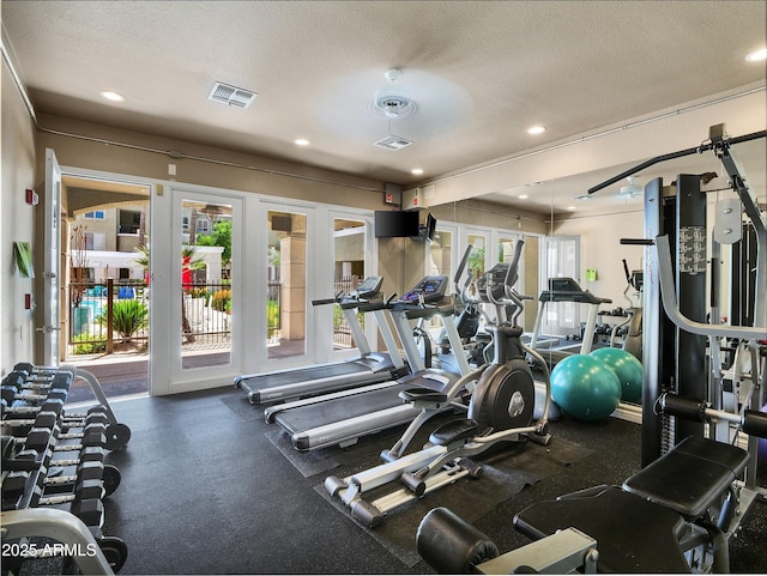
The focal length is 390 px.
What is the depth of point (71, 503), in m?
1.54
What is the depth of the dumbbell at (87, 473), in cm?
169.9
